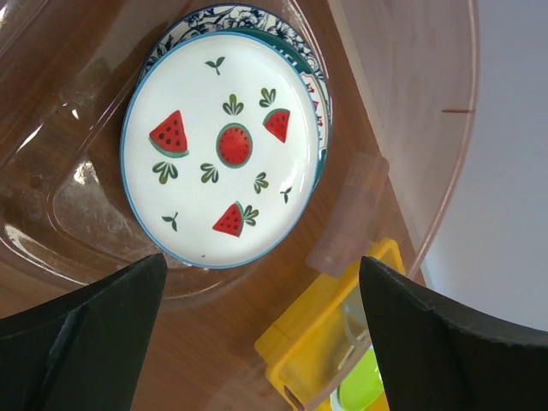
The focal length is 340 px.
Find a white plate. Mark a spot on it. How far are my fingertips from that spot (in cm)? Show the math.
Where the fingertips would meet: pixel (261, 263), depth ~ 14.8 cm
White plate: pixel (210, 87), depth ~ 27.6 cm
Forward = object depth - fingertip depth = 27.6 - 14.8 = 12.8 cm
Right of the fingertips ~ -4.9 cm
Down from the fingertips ~ -12.4 cm
Total distance = sqrt(forward**2 + right**2 + down**2) = sqrt(12.8**2 + (-4.9)**2 + (-12.4)**2) = 18.5 cm
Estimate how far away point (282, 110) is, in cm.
33.3
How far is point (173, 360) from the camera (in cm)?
36.8
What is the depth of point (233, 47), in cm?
27.8
